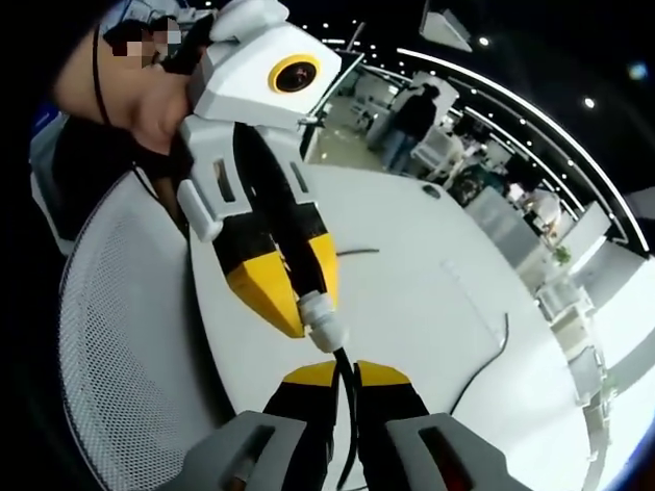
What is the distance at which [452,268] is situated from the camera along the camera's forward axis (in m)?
0.556

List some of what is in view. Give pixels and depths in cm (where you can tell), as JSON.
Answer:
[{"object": "cable", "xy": [350, 408]}, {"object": "gland", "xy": [324, 322], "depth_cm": 10.9}]

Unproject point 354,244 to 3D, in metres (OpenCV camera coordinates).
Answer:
(0.058, -0.001, 0.469)

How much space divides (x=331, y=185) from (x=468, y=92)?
543.4 centimetres

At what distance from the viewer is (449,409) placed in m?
0.257

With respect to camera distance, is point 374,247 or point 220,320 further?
point 374,247

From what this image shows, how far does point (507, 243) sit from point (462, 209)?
0.310 meters

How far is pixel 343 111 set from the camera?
450.9 centimetres

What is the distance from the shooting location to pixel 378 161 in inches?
129.22

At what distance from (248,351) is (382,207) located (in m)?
0.532

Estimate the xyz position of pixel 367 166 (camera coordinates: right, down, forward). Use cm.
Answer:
(54.3, -110.6, 291.4)

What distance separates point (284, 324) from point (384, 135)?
3895 millimetres

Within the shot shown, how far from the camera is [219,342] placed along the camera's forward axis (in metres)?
0.240

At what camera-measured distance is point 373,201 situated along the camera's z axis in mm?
642

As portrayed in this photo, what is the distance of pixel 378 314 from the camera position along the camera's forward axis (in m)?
0.361

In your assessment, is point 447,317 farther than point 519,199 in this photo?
No

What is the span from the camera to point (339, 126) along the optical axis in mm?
3921

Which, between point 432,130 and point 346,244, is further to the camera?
point 432,130
